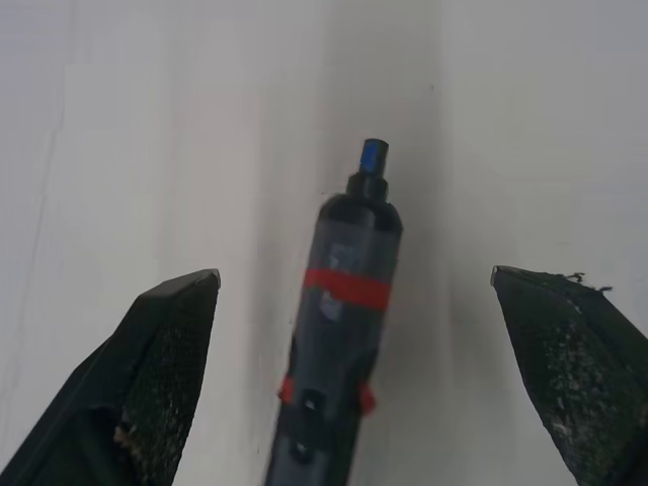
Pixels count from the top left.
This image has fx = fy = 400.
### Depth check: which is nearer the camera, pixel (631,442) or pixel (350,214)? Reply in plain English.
Looking at pixel (631,442) and pixel (350,214), the camera sits closer to pixel (631,442).

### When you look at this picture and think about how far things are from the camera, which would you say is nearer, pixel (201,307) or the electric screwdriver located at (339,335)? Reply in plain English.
Comparing how far pixel (201,307) and the electric screwdriver located at (339,335) are from the camera, the nearer is pixel (201,307).

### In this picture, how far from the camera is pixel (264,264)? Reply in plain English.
Pixel (264,264) sits 18.3 cm from the camera.

